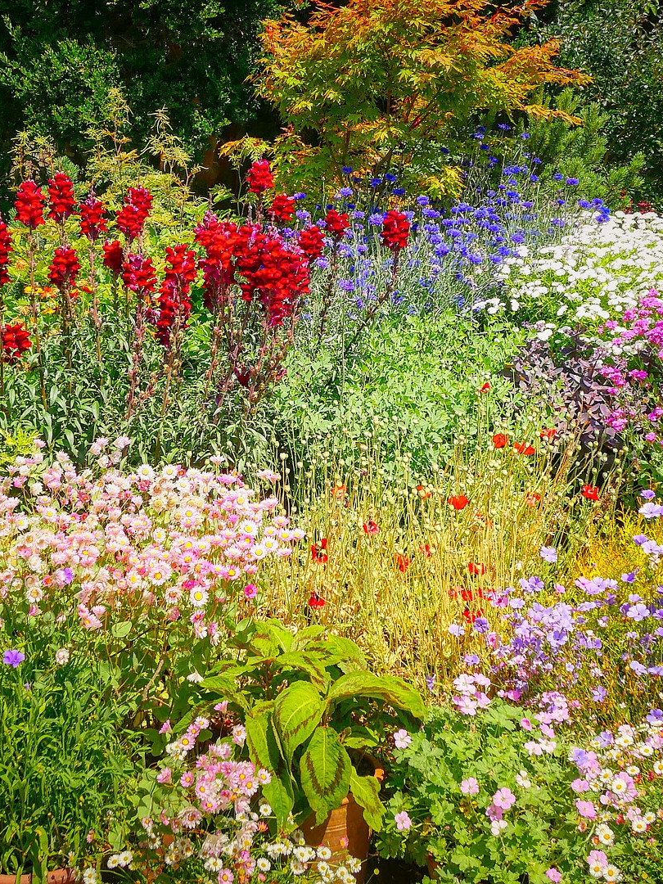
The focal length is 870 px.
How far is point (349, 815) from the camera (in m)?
2.262
